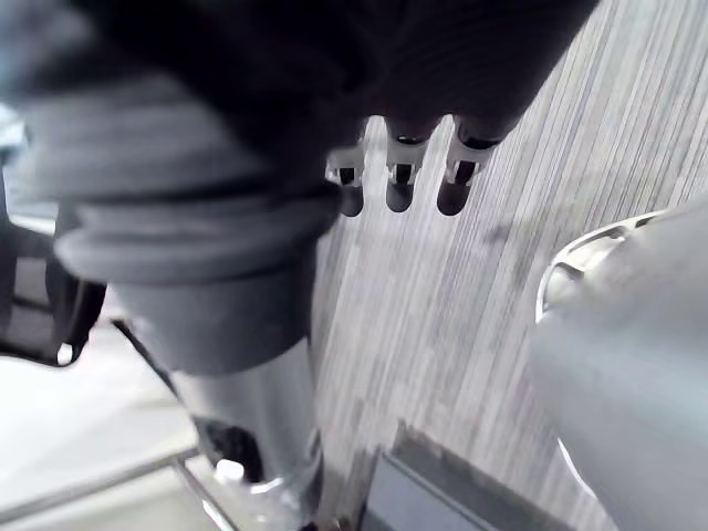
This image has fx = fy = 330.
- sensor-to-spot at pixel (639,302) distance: 16 centimeters
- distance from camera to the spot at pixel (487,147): 12 centimeters
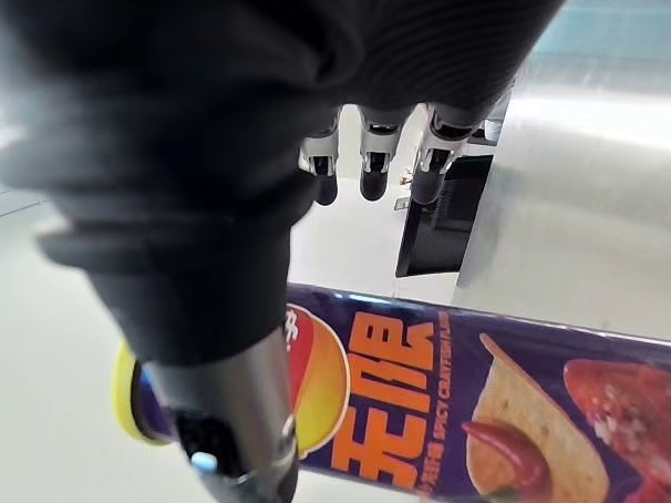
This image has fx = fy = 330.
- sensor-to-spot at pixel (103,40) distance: 4 centimeters
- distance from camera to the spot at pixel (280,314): 7 centimeters
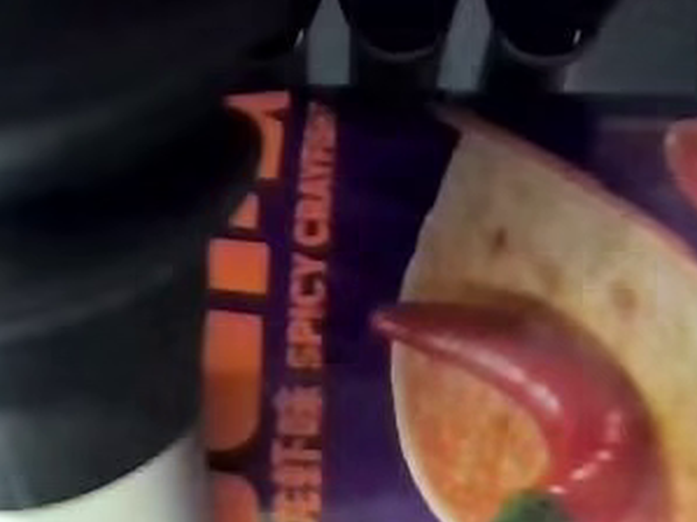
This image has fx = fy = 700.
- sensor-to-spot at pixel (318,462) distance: 8 centimeters
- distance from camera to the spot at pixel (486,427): 8 centimeters
